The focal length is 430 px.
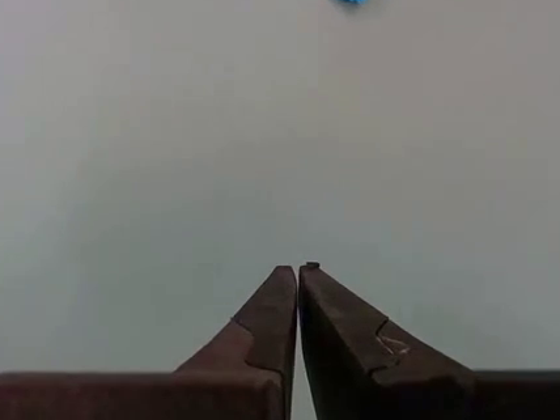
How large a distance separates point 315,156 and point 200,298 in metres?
0.064

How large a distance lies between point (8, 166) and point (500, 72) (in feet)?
0.585

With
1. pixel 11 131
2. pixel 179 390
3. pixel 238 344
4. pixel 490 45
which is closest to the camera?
pixel 179 390

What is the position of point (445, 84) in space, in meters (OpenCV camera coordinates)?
(0.060, -0.046, 0.158)

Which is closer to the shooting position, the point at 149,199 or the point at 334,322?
the point at 334,322

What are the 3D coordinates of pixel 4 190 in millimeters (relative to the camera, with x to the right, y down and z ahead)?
(-93, -7, 137)

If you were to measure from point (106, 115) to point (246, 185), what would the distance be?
53 mm

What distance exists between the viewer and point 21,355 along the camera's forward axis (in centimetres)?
13.6

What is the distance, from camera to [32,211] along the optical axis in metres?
0.138

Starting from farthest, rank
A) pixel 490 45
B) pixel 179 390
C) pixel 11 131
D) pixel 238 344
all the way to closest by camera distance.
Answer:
pixel 490 45 > pixel 11 131 > pixel 238 344 > pixel 179 390

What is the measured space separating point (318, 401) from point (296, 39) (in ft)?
0.388

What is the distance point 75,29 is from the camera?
0.140 m

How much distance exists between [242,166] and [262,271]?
3.7cm

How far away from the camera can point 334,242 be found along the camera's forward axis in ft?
0.499

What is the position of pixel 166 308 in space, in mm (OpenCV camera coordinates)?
(-39, 34, 143)

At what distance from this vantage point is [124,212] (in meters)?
0.142

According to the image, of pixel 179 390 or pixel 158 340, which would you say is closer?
pixel 179 390

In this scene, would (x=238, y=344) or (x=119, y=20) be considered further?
(x=119, y=20)

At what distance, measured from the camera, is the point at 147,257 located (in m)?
0.143

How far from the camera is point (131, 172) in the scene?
0.143 m

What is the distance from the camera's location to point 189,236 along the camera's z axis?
14.5 cm

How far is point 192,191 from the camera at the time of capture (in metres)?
0.145

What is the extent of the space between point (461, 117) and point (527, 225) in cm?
4.8
